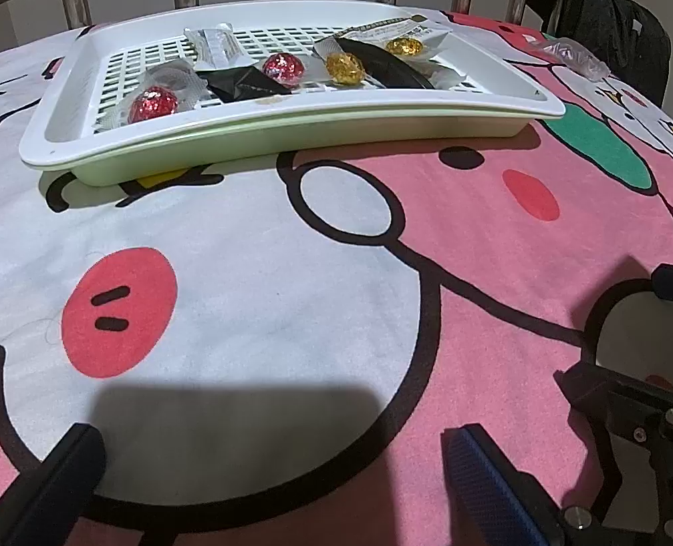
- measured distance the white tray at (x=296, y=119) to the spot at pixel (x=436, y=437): 5.2 inches.
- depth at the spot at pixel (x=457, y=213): 7.3 inches.
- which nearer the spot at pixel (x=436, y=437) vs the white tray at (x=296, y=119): The spot at pixel (x=436, y=437).
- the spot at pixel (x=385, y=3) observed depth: 19.8 inches.
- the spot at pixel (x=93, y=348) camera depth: 4.7 inches.
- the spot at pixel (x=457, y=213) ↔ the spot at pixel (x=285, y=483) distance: 5.5 inches.
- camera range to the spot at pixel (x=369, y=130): 7.9 inches.
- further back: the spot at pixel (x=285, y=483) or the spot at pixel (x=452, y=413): The spot at pixel (x=452, y=413).
